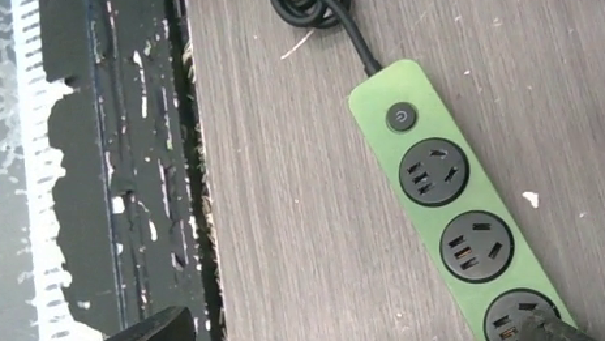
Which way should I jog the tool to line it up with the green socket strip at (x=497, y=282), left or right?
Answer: My answer: right.
